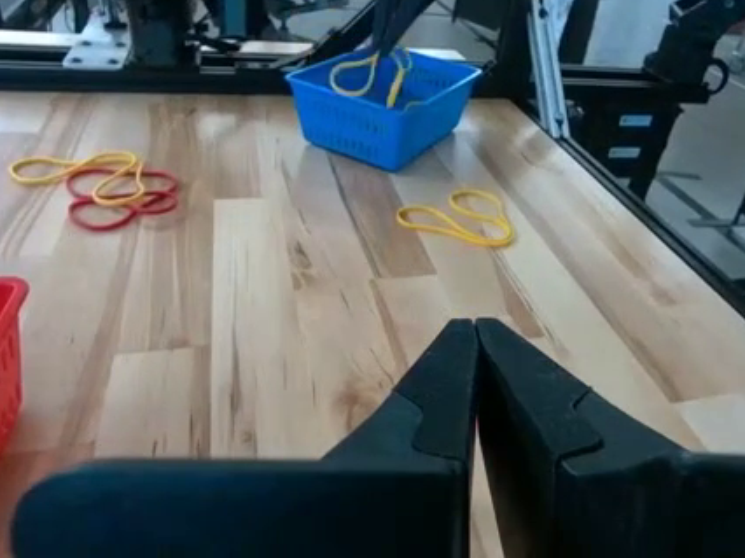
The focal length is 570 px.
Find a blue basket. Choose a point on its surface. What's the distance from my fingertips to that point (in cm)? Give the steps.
Where the fingertips would meet: at (479, 346), depth ≈ 11.0 cm
Blue basket: at (350, 126), depth ≈ 44.4 cm
Forward = object depth - fingertip depth = 44.4 - 11.0 = 33.4 cm
Right of the fingertips ≈ -7.0 cm
Down from the fingertips ≈ -11.4 cm
Distance = √(forward² + right² + down²) = √(33.4² + (-7.0)² + (-11.4)²) = 36.0 cm
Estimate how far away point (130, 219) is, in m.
0.360
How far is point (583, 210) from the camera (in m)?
0.447
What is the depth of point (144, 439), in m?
0.233
